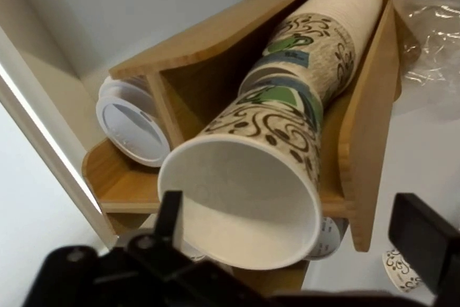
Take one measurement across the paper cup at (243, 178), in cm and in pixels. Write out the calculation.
Actual size ~ 8.3 cm
Edge pixels: (158, 182), (317, 176)
Apparent size = sqrt((317 - 158)**2 + (182 - 176)**2) = 159 px
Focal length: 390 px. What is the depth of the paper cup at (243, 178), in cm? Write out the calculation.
Depth = focal length * actual size / apparent size = 390 * 8.3 / 159 = 20.4 cm
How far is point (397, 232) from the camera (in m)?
0.15
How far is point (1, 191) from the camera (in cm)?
81.1
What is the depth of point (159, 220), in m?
0.13
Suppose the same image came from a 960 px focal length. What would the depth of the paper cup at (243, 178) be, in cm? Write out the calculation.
Depth = focal length * actual size / apparent size = 960 * 8.3 / 159 = 50.1 cm
